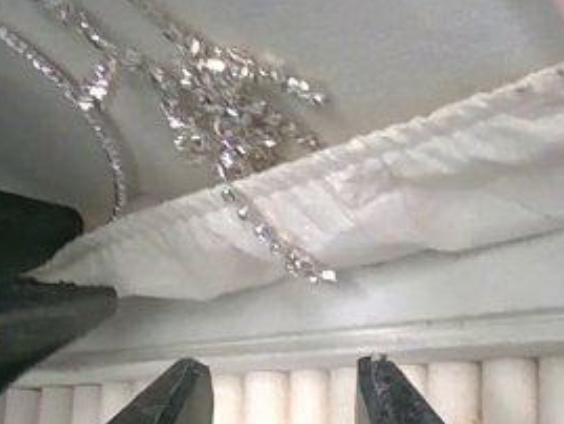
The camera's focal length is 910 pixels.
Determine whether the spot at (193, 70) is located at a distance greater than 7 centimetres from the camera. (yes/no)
yes
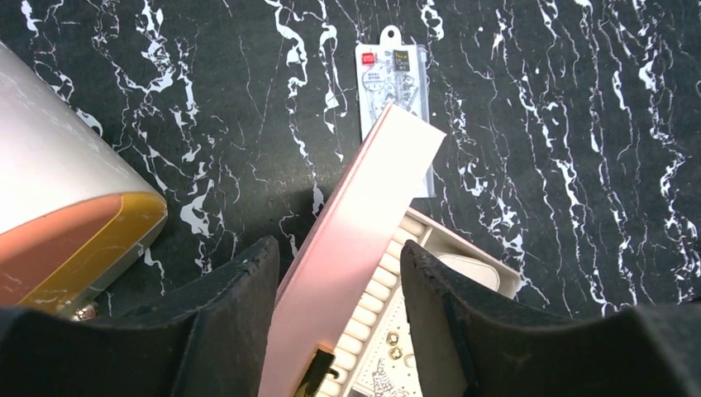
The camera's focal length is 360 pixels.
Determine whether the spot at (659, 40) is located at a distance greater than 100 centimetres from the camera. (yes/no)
no
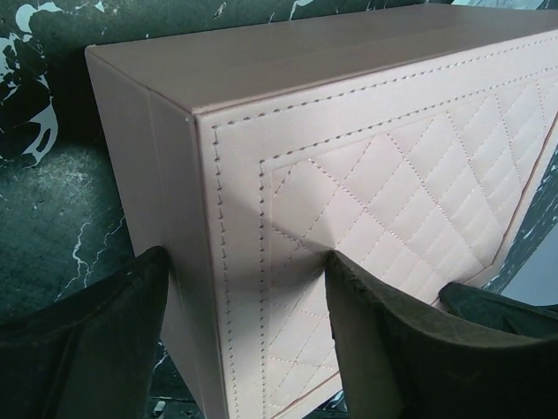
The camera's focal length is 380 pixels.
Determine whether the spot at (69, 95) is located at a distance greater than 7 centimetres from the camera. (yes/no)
yes
